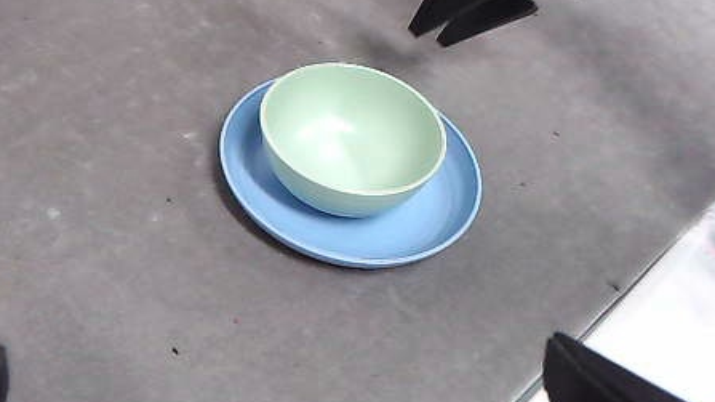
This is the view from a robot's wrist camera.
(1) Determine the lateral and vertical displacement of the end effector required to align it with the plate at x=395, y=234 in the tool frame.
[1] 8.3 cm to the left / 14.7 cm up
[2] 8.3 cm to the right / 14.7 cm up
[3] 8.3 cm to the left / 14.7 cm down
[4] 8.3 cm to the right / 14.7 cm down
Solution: 4
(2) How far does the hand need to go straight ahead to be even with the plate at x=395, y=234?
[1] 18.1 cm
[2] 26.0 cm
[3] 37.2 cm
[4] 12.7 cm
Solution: 3
